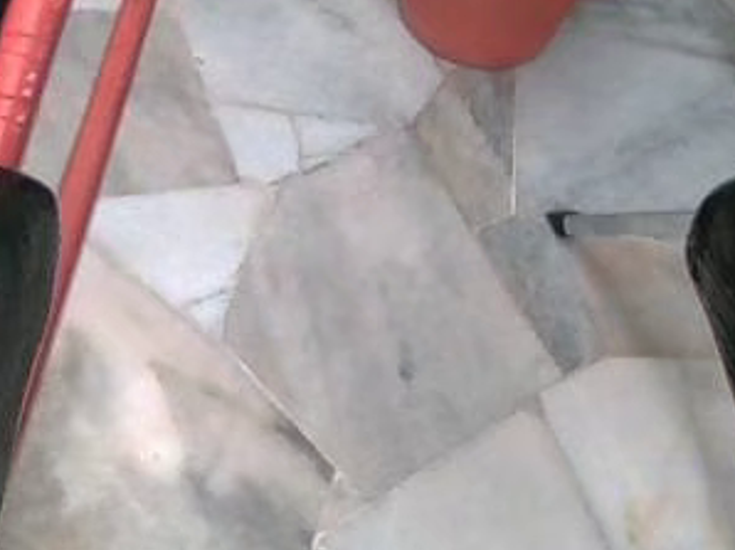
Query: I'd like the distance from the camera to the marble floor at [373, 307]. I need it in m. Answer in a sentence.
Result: The distance from the camera to the marble floor at [373, 307] is 0.961 metres.
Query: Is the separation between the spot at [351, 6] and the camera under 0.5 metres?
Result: no
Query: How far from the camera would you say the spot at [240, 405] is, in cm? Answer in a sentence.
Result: The camera sees the spot at [240, 405] at a depth of 89.3 centimetres.
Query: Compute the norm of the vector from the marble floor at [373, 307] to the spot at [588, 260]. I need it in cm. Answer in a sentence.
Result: Measured in 3D, the distance from the marble floor at [373, 307] to the spot at [588, 260] is 22.9 centimetres.
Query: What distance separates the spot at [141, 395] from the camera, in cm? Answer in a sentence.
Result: The camera sees the spot at [141, 395] at a depth of 88.2 centimetres.
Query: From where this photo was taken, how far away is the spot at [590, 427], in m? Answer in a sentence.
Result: In camera coordinates, the spot at [590, 427] has a depth of 0.940 metres.
